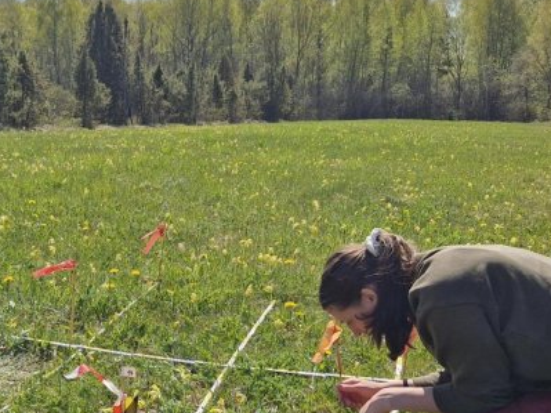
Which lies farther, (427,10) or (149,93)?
(427,10)

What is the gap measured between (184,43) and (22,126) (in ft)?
111

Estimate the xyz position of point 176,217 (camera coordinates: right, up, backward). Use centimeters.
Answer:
(-123, -13, -983)

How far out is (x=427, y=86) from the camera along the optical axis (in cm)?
7041

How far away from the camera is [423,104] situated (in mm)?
69104

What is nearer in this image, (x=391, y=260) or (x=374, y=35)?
(x=391, y=260)

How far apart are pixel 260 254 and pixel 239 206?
305cm

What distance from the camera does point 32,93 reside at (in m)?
43.1

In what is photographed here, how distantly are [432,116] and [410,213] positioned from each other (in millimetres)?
57649

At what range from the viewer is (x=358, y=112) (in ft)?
230

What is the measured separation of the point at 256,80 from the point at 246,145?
4633 centimetres

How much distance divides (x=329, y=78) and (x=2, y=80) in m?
39.6

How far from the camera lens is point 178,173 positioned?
46.1 ft

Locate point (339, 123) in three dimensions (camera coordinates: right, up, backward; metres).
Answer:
(2.90, 3.91, -40.46)

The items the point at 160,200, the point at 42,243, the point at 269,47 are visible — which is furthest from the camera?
the point at 269,47

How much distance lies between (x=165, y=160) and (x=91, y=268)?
8.84 meters

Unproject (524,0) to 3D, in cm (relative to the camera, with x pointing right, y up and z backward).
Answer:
(1942, 1619, -7119)

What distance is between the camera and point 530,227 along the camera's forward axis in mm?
11074

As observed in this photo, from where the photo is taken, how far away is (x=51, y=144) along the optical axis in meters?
20.3

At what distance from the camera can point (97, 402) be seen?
177 inches

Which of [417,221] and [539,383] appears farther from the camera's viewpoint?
[417,221]

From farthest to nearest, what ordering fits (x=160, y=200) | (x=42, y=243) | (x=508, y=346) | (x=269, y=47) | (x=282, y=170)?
(x=269, y=47)
(x=282, y=170)
(x=160, y=200)
(x=42, y=243)
(x=508, y=346)

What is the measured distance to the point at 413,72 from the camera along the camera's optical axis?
7291cm
